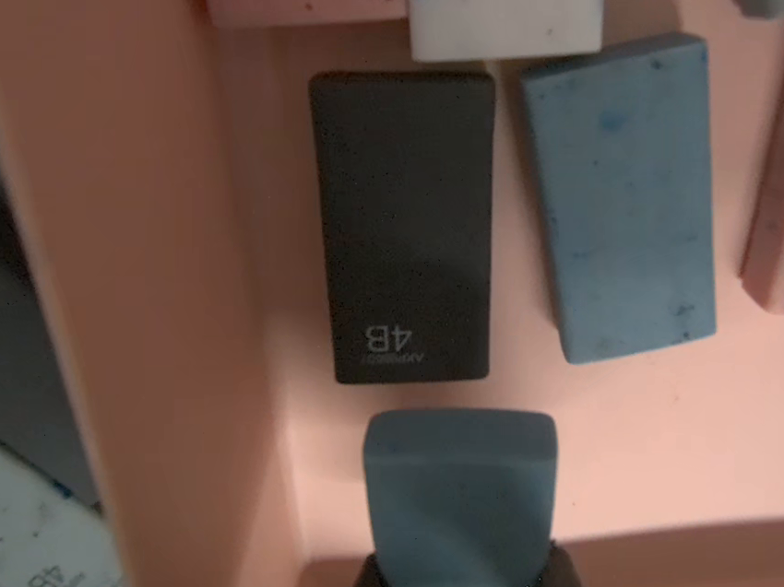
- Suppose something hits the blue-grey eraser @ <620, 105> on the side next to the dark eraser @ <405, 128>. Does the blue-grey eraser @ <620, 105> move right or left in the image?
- right
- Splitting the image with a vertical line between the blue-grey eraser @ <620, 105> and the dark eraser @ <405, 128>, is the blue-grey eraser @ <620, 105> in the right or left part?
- right
